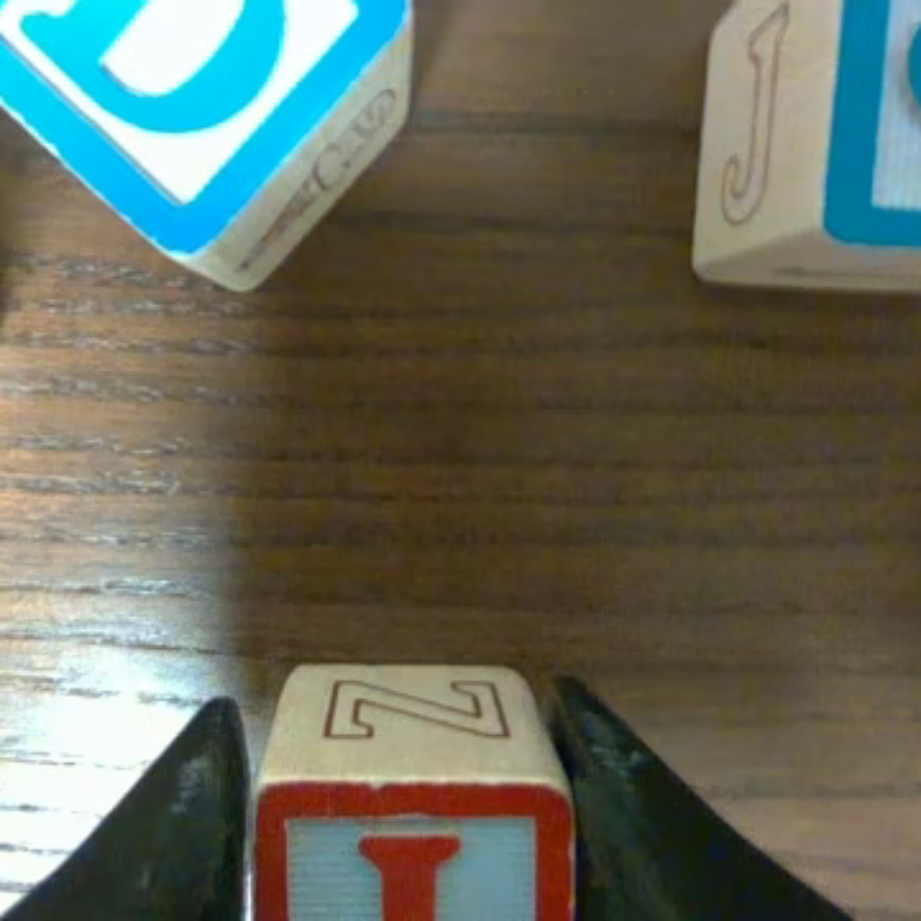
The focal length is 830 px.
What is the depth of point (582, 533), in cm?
10.3
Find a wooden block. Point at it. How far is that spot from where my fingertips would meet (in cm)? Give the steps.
Where the fingertips would meet: at (370, 761), depth: about 9.5 cm
Wooden block: at (413, 784), depth: about 7.6 cm
Forward = object depth - fingertip depth = 7.6 - 9.5 = -1.9 cm
Right of the fingertips: about 0.4 cm
Down from the fingertips: about -0.5 cm
Straight-line distance = sqrt(forward^2 + right^2 + down^2) = sqrt((-1.9)^2 + 0.4^2 + (-0.5)^2) = 2.0 cm
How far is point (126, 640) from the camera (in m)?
0.105
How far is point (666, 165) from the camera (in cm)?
9.9
